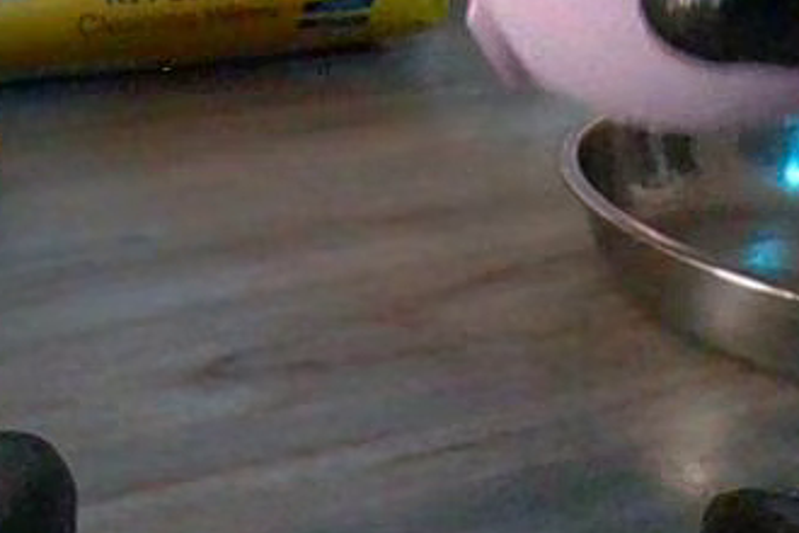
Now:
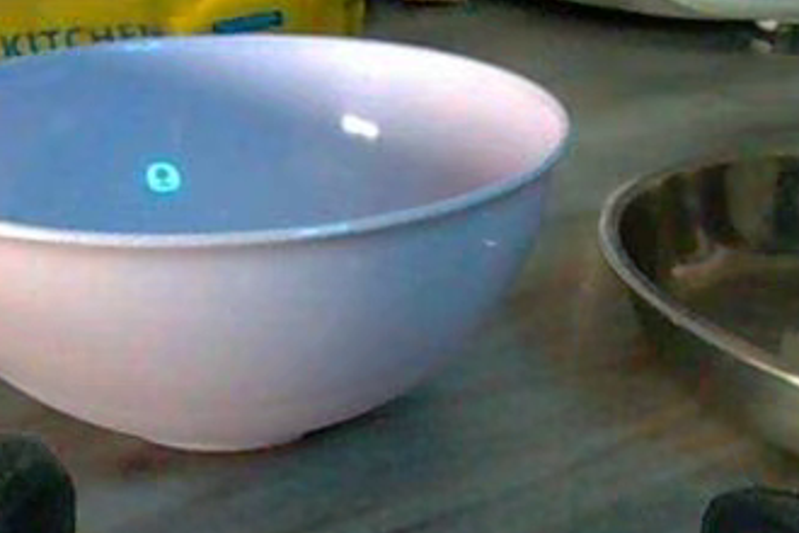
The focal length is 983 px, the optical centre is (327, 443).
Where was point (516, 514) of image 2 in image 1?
[562, 440]
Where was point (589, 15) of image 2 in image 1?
out of view
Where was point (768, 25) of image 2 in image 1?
out of view
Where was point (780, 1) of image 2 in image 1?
out of view
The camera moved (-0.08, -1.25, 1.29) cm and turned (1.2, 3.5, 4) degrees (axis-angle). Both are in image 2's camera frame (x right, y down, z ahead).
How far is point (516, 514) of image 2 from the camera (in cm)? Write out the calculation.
In image 1: (562, 440)
Lens distortion: small
Corrected for the turn = (562, 440) rotated by (-1.2, -3.5, -4) degrees = (499, 446)
Shift in y = 446 - 514 = -68 px
Pixels from centre = 446 - 443 = 3 px
Depth = (focal length × move down - pixels from centre × move ahead) / shift = (983 × (-1.25) - 3 × 1.29) / (-68) = (-1228.75 - 3.87) / (-68) = -1232.62 / (-68) = 18.1 cm
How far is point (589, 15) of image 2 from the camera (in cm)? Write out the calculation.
In image 1: out of view, so can't triangulate
Estimated depth ≈ 53.9 cm
